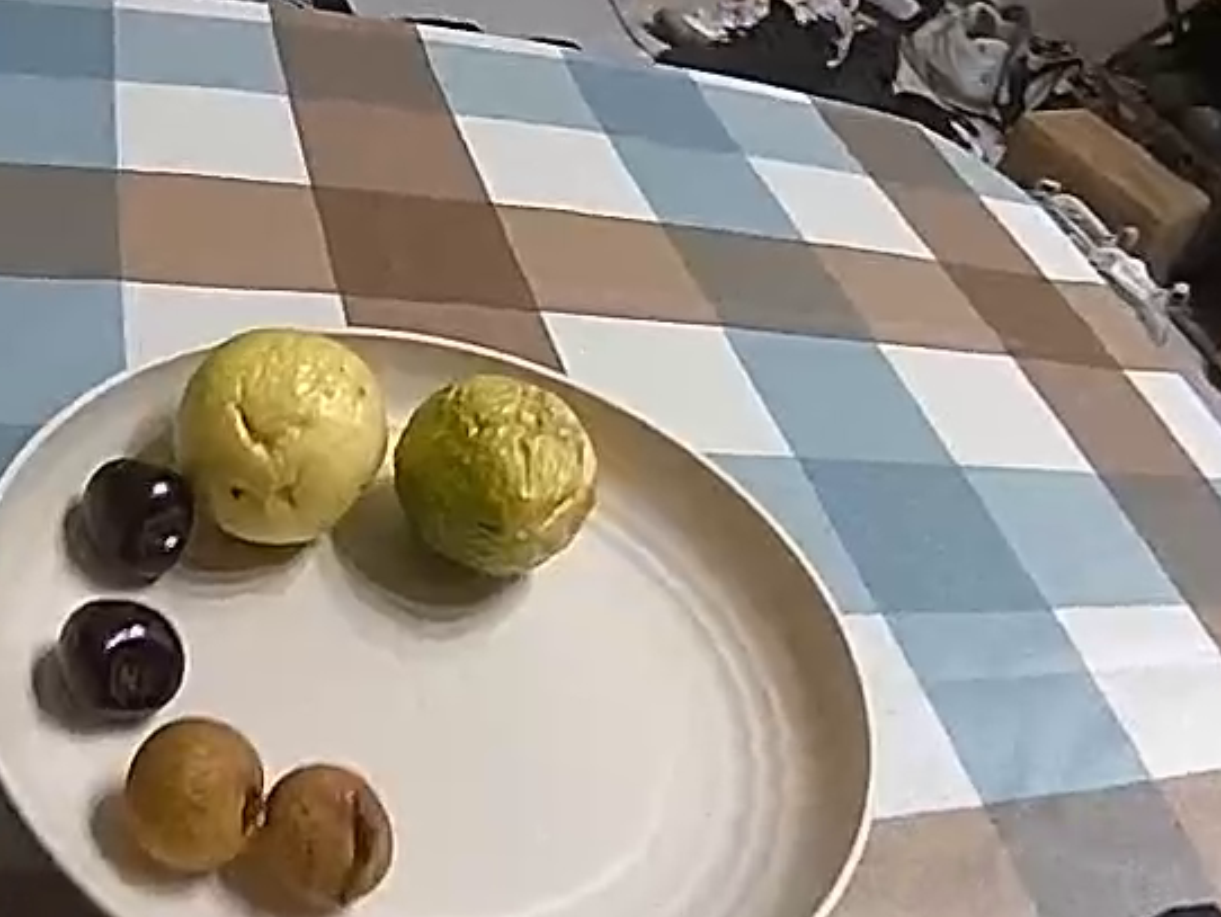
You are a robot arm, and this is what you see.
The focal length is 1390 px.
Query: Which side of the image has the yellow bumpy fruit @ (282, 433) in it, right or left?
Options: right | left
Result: left
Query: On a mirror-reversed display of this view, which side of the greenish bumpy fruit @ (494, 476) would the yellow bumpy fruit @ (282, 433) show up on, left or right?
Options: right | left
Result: right
